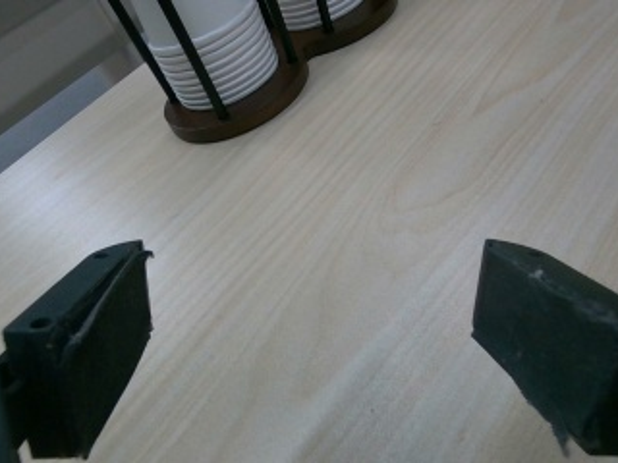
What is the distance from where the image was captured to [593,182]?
6.50 inches

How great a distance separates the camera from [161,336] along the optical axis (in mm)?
174

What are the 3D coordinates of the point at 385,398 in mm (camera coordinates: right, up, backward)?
(24, -52, -132)

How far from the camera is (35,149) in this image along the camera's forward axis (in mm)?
356

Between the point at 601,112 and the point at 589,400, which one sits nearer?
the point at 589,400

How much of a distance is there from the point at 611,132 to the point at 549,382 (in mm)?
146

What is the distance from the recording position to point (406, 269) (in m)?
0.16

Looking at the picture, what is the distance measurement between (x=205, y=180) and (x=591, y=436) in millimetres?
210

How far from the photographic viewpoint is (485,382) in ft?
0.42

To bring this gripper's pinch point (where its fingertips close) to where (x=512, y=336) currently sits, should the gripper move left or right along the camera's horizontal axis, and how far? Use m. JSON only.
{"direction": "right", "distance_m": 0.039}

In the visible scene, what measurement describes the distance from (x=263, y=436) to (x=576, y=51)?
0.23 metres

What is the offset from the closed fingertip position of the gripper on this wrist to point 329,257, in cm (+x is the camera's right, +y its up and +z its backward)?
(0.7, -0.3, -6.3)

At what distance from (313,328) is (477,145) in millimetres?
113

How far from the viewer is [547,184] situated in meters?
0.17

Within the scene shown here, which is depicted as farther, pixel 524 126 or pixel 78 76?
pixel 78 76

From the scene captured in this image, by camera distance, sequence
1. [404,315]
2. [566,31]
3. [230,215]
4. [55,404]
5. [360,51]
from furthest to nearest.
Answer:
[360,51], [566,31], [230,215], [404,315], [55,404]

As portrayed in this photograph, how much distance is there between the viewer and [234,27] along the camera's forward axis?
0.24 meters

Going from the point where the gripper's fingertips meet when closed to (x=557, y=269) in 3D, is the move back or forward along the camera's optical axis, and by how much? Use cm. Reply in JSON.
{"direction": "back", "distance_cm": 3.2}

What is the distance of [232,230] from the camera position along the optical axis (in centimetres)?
20.5

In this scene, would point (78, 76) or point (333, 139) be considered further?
point (78, 76)

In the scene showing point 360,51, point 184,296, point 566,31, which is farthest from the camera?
point 360,51

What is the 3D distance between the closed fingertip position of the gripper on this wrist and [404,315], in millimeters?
52

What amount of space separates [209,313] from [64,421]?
112 mm

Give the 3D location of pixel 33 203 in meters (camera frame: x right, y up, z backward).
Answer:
(-0.197, 0.020, -0.286)

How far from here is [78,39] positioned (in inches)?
55.91

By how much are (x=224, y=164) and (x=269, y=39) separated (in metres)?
0.09

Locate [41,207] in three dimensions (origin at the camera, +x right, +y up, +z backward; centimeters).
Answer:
(-18.6, 1.7, -27.8)
